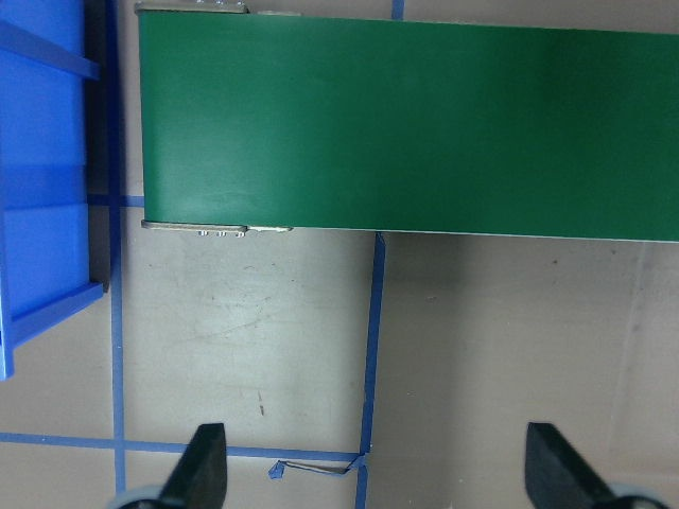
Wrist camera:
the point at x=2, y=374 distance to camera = 0.32 m
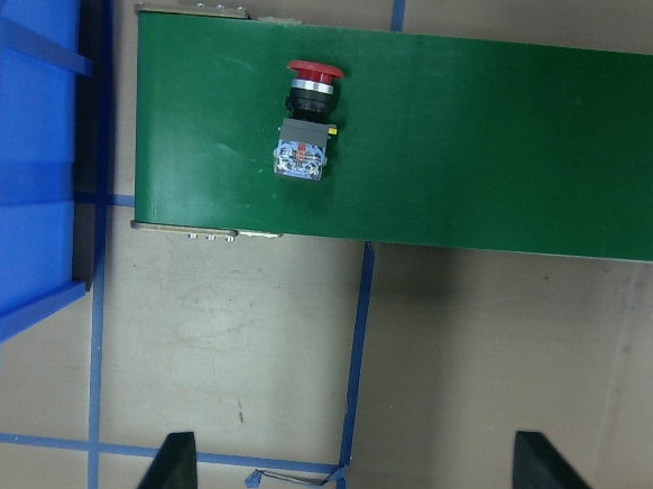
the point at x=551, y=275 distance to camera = 0.47 m
